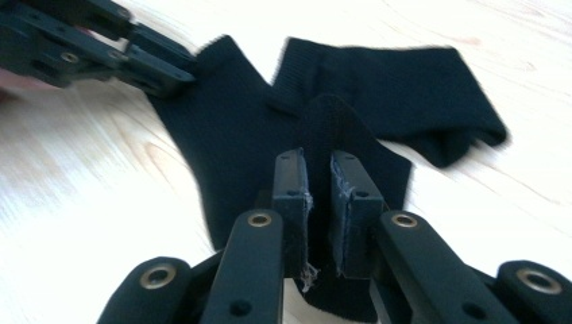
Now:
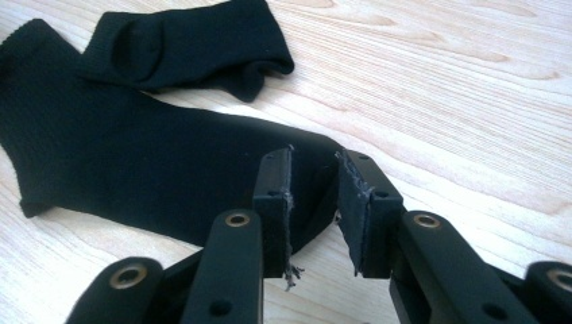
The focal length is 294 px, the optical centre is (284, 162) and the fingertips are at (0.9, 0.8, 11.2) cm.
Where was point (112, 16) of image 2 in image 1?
[298, 44]
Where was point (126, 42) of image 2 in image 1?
[316, 75]
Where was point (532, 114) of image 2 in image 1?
out of view
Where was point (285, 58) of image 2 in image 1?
[502, 133]
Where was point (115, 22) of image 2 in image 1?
[302, 50]
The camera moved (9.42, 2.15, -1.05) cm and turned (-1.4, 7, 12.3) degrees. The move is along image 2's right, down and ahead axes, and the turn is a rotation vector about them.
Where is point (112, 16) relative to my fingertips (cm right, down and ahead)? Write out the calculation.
Same point in image 1: (298, 44)
Lens distortion: small
With the camera's turn undone = (298, 44) rotated by (1.4, -7, -12.3) degrees = (236, 38)
Parallax in x = 236 - 112 = 124 px
Pixels from centre = 236 - 284 = -48 px
Depth = (focal length × move right - pixels from centre × move ahead) / parallax = (294 × 9.42 - (-48) × (-1.05)) / 124 = (2769.48 - 50.4) / 124 = 2719.08 / 124 = 21.9 cm
Right of the camera ≈ -13.0 cm
Down from the camera ≈ -11.0 cm
Offset = (right, down, depth) - fingertips = (-13.0, -11.0, 21.9) - (0.9, 0.8, 11.2) = (-13.9, -11.8, 10.7) cm
If I closed now, would that point be between the fingertips? no
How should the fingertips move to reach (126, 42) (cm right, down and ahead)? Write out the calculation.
Same point in image 1: (316, 75)
Lens distortion: small
With the camera's turn undone = (316, 75) rotated by (1.4, -7, -12.3) degrees = (260, 66)
Parallax in x = 260 - 126 = 134 px
Pixels from centre = 260 - 284 = -24 px
Depth = (focal length × move right - pixels from centre × move ahead) / parallax = (294 × 9.42 - (-24) × (-1.05)) / 134 = (2769.48 - 25.2) / 134 = 2744.28 / 134 = 20.5 cm
Right of the camera ≈ -11.2 cm
Down from the camera ≈ -8.4 cm
Offset = (right, down, depth) - fingertips = (-11.2, -8.4, 20.5) - (0.9, 0.8, 11.2) = (-12.1, -9.2, 9.3) cm
If I closed now, would that point be between the fingertips? no
